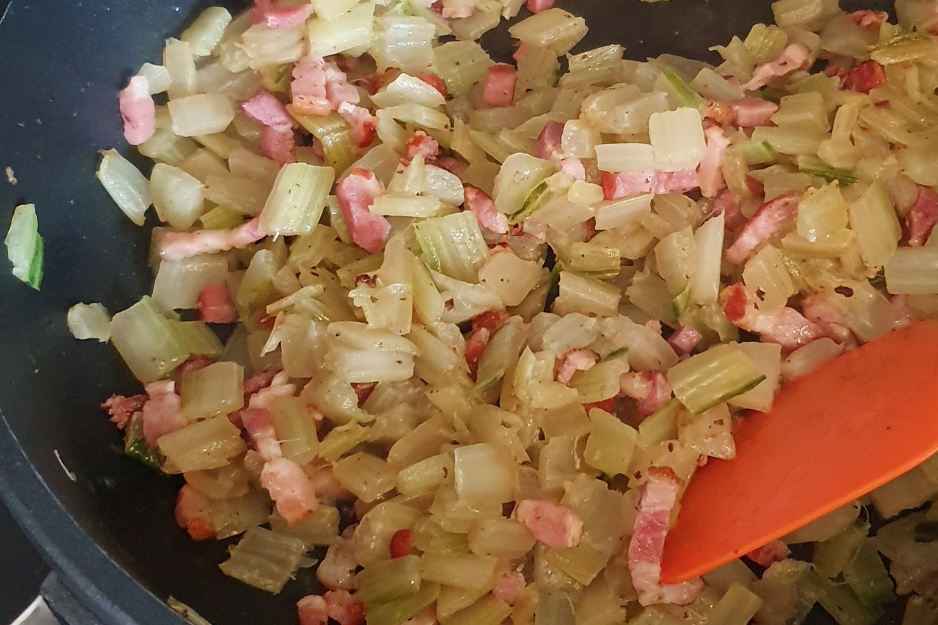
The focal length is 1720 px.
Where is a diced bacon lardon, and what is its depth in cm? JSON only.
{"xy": [655, 542], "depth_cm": 43.7}
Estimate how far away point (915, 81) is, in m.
0.528
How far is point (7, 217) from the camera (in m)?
0.454
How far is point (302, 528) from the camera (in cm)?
45.1
